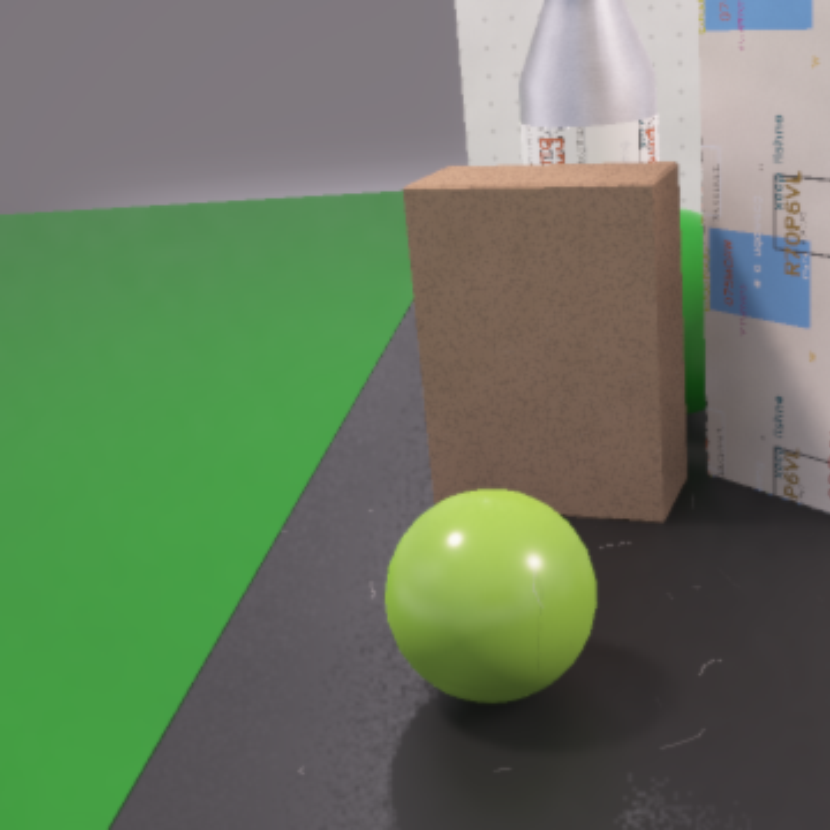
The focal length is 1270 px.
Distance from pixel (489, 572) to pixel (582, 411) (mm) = 93
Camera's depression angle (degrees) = 19
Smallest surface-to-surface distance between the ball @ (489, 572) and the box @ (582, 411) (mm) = 58
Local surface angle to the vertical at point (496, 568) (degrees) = 40
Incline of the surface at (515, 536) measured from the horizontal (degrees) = 34
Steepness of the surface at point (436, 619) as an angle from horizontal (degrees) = 77
